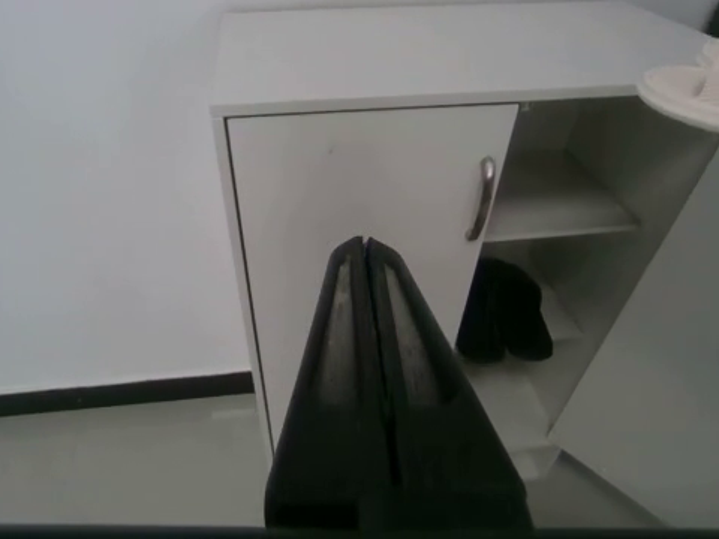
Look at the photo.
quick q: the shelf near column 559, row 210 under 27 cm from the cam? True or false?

false

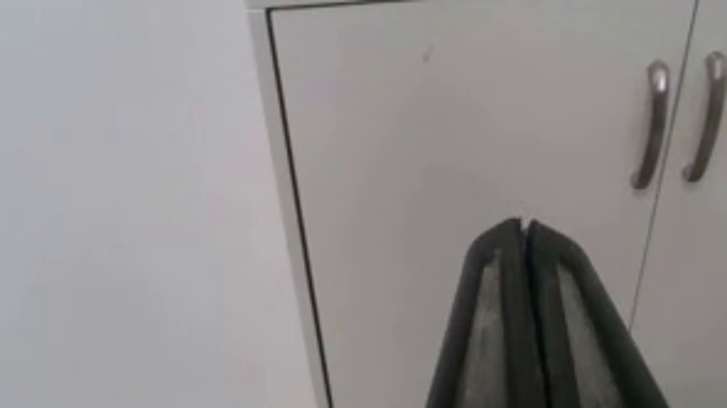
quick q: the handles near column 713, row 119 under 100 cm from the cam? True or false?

true

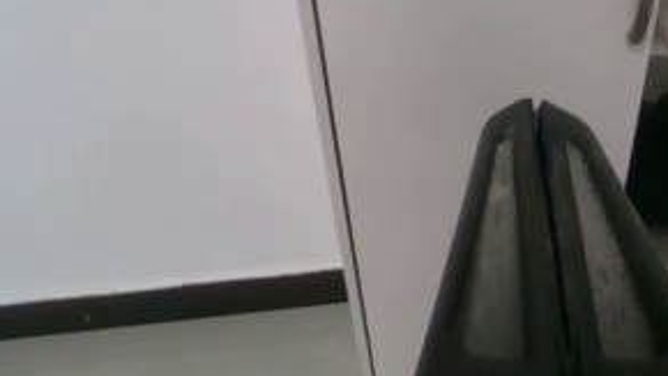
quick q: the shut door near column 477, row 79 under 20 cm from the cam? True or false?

false

